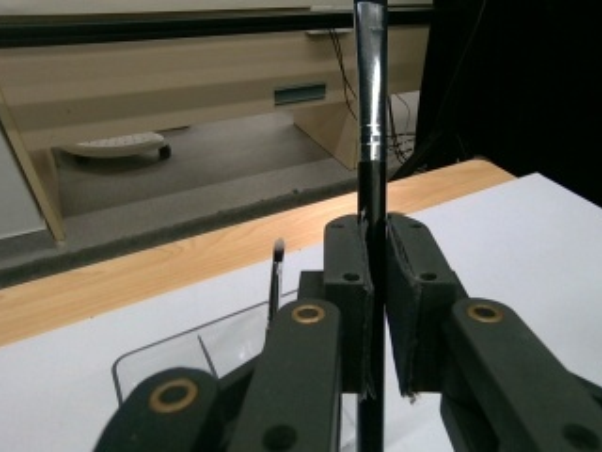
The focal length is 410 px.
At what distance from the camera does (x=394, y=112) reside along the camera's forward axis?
1.886 meters

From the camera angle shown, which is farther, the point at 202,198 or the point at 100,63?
the point at 202,198

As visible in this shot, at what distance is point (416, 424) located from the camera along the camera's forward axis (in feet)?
0.931

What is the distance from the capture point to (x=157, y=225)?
1.463 metres

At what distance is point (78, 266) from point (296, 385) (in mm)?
1415

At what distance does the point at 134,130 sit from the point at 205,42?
0.354 meters

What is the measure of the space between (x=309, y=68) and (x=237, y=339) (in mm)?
1381

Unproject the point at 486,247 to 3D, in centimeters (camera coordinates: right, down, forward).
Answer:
(20.8, 2.4, 44.2)

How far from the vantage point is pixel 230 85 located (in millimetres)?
1368

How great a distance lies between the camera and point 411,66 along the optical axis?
5.459 feet

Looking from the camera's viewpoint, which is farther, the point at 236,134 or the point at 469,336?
the point at 236,134

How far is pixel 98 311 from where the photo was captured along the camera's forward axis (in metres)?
0.392

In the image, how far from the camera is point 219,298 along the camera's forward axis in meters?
0.381

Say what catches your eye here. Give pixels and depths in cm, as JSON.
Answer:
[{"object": "thin black brush", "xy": [369, 113], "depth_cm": 8.7}]

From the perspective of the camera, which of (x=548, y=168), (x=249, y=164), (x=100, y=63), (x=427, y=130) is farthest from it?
(x=249, y=164)

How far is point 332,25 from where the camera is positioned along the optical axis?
1.073 m

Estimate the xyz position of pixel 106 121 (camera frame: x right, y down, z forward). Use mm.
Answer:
(-581, -314, 1267)

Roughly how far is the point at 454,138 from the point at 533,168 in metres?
0.298
